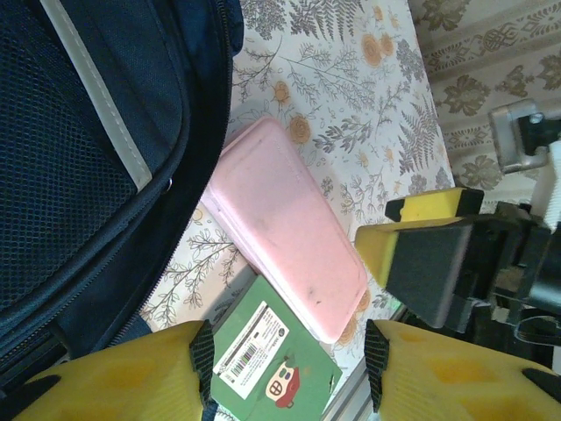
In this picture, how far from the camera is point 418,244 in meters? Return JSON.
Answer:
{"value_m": 0.181}
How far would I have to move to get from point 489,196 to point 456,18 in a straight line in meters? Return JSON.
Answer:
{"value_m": 0.307}
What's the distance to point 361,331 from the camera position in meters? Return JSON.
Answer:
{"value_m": 0.387}
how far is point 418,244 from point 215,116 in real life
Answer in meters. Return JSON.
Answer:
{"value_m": 0.139}
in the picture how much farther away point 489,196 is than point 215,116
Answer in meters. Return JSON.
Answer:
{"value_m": 0.409}
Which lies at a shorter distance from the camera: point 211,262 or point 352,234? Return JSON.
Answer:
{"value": "point 211,262"}
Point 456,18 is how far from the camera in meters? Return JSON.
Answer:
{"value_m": 0.524}
